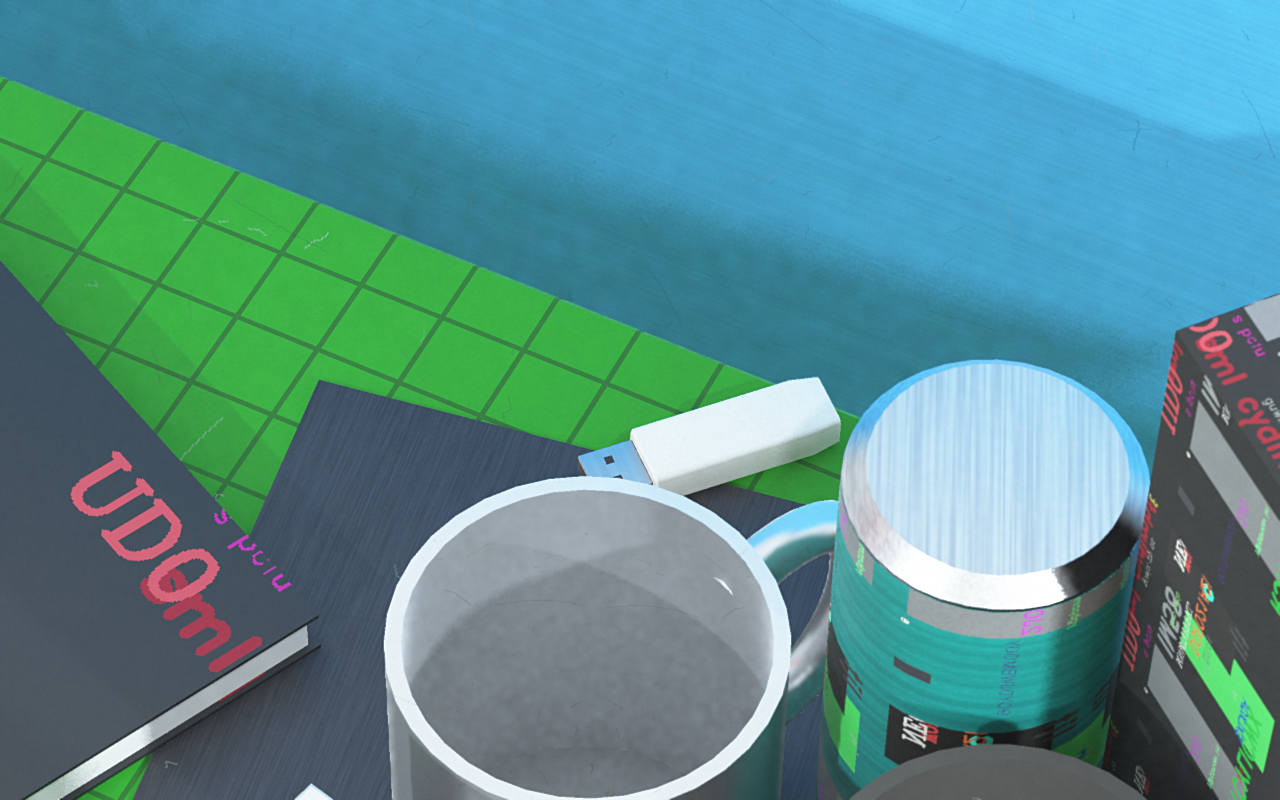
how much deeper in the frame is the spot at pixel [1171, 98] than the spot at pixel [720, 566]

About 0.286 m

Along the viewing direction, how far away is the mug located at [601, 648]?

About 0.886 m

Which is farther away in this picture, the spot at pixel [1235, 310] or the USB stick located at [723, 439]?

The USB stick located at [723, 439]

Depth of the spot at pixel [713, 471] from the viewer?

About 0.951 m

Report the depth value at the spot at pixel [1227, 471].

About 0.742 m

Identify whichever of the spot at pixel [886, 612] and the spot at pixel [123, 597] lies farther from the camera.

The spot at pixel [123, 597]

Estimate the distance that separates the mug located at [601, 648] and the USB stick located at [723, 439].

About 0.081 m

